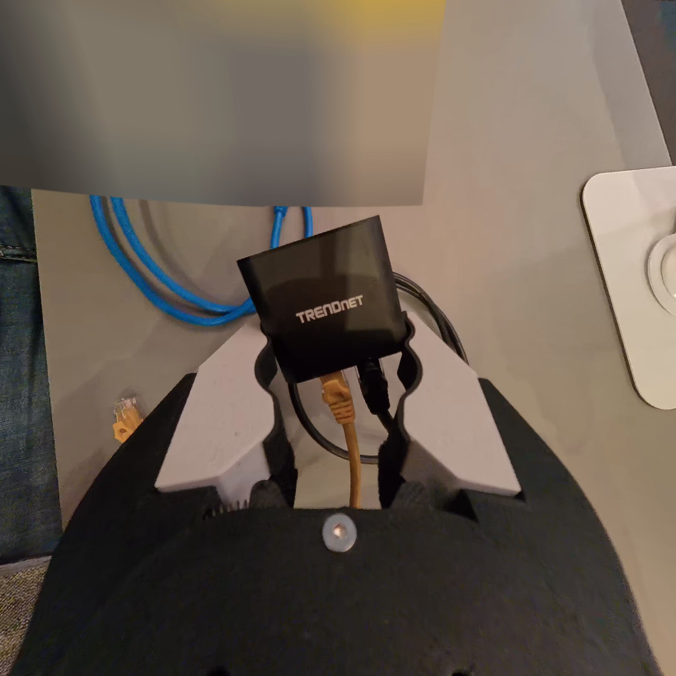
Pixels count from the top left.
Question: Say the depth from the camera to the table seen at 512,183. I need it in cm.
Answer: About 26.2 centimetres from the camera.

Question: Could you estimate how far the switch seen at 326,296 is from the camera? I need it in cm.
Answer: Its depth is about 10.2 centimetres.

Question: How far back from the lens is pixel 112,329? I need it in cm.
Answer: Roughly 19.8 centimetres.

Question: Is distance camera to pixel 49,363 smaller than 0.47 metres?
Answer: yes

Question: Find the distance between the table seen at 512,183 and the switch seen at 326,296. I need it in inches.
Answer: 10.4 inches or so.

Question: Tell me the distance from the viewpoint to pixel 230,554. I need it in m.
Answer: Pixel 230,554 sits about 0.047 metres away.

